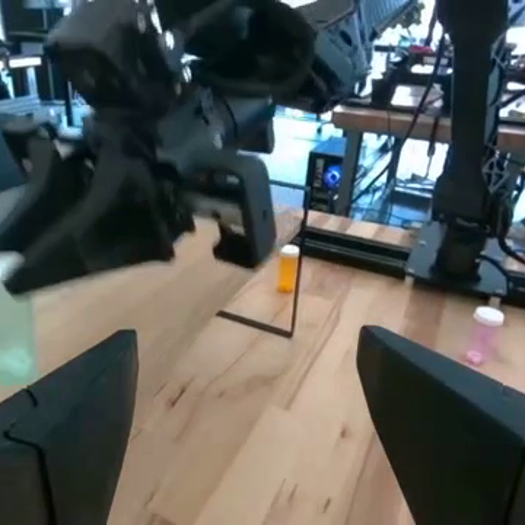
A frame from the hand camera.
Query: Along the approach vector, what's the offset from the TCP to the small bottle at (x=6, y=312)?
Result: about 10.6 centimeters
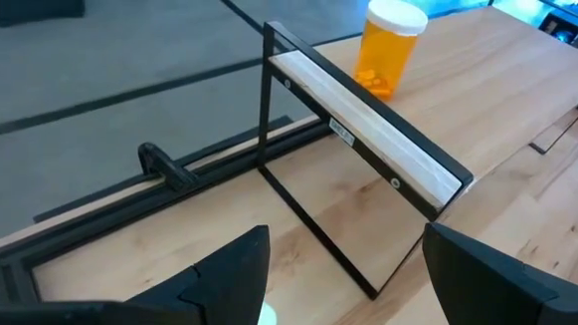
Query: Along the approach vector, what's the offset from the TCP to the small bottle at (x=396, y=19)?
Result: about 15.5 centimeters
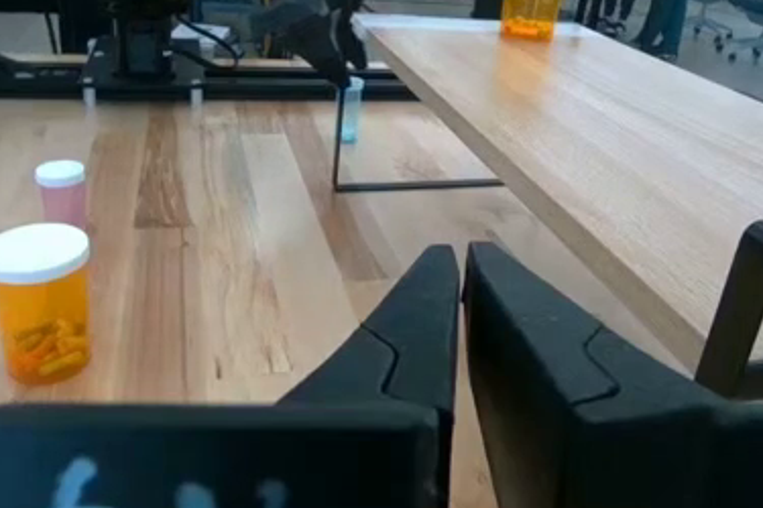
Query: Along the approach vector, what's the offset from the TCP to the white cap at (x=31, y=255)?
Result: about 16.9 centimeters
